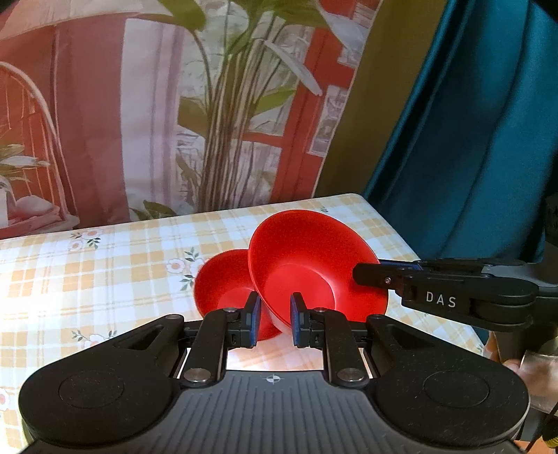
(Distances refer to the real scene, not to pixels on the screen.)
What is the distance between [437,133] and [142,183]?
1.944 feet

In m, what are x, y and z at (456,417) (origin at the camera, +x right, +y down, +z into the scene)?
(0.040, 0.040, 0.036)

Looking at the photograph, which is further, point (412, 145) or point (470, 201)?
point (412, 145)

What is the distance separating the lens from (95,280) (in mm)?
287

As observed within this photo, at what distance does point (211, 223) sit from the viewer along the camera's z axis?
0.42 meters

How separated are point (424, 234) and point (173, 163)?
50.7cm

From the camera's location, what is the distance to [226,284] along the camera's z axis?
31.6 centimetres

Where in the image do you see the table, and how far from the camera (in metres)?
[105,279], 0.294 metres

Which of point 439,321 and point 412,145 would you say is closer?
point 439,321

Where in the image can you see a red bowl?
(314, 258)

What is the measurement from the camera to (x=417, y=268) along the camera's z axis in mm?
186

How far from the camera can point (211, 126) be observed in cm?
39.5

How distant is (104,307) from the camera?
10.49 inches

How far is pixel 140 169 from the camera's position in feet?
1.31

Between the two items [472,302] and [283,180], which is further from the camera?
[283,180]

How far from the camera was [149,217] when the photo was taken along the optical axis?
47.4 cm

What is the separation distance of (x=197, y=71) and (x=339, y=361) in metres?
0.40

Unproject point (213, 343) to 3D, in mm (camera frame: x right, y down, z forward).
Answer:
(-19, 34, 77)

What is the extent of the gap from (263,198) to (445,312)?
0.45 metres
